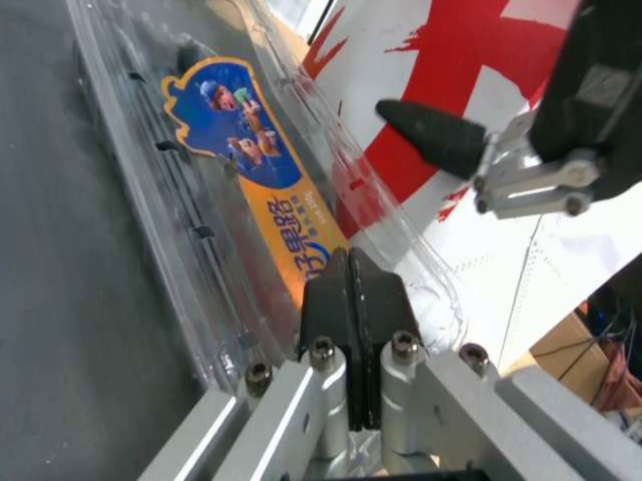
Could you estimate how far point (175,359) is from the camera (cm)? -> ~12.6cm
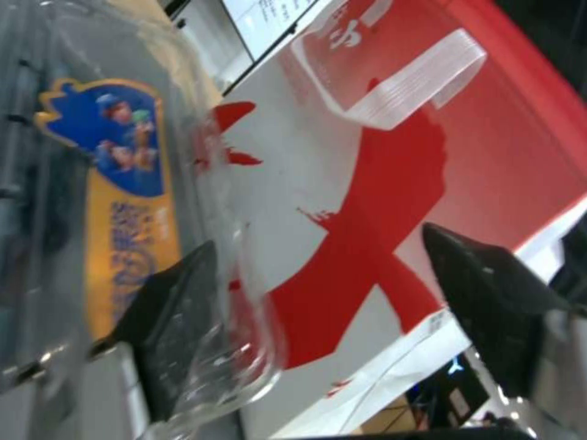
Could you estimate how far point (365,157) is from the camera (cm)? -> ~23.0cm
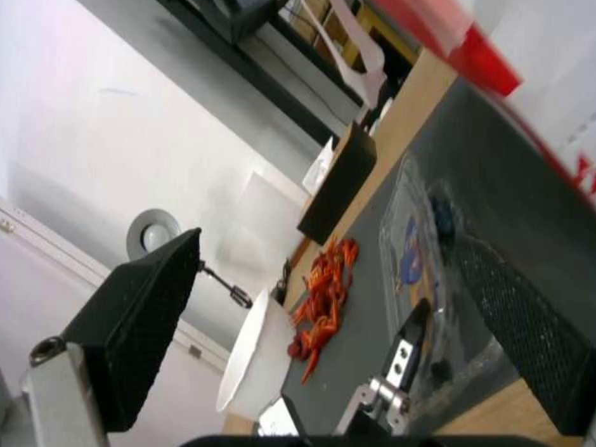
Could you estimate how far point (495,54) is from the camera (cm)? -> ~13.8cm
